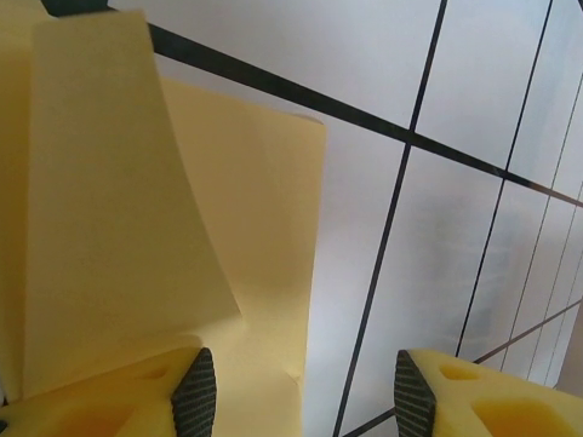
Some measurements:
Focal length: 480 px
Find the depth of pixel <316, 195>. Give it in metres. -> It's 0.114 metres away.
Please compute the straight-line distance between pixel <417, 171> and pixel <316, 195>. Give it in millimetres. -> ~51 millimetres
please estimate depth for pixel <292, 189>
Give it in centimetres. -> It's 10.6 centimetres away.
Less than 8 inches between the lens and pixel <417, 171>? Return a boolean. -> True
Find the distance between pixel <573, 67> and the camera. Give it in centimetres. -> Roughly 26.6 centimetres.
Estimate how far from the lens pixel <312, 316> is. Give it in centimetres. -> It's roughly 12.7 centimetres from the lens.
